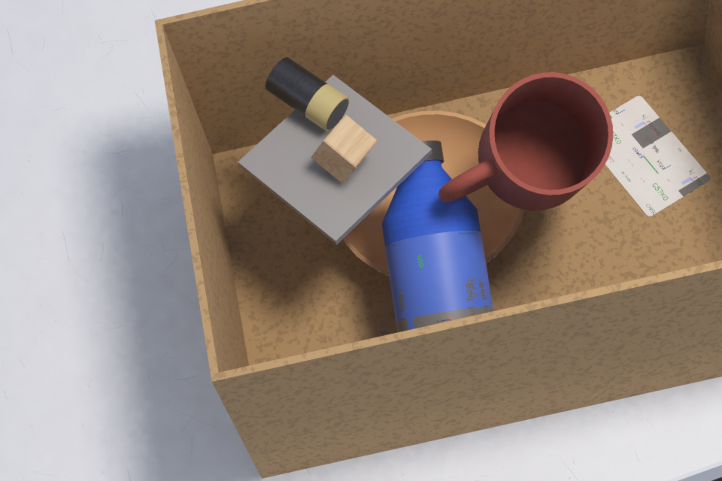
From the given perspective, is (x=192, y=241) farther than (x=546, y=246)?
No

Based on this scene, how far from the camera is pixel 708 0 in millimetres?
1150

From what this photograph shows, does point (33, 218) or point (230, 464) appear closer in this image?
point (230, 464)

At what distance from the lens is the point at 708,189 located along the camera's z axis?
114.3cm

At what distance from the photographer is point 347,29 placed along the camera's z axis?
1099mm

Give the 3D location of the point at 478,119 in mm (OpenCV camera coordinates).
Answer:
(86, -88, 1190)

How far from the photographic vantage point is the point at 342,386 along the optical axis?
97.7cm

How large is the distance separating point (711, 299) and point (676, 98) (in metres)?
0.254

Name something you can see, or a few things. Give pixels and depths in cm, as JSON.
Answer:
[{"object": "battery", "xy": [307, 94], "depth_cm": 104.7}, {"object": "mug", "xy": [539, 143], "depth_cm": 107.2}]

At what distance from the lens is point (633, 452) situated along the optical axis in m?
1.064

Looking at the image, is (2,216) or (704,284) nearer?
(704,284)

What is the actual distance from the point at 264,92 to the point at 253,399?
266 mm

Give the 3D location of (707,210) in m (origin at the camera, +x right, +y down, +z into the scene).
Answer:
(0.241, -0.021, 1.136)

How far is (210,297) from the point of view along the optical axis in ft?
3.230

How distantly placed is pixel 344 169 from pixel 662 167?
0.258 meters

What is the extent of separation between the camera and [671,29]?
3.850 ft

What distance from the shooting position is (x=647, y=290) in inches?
36.98

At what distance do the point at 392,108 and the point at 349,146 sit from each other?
0.180 metres
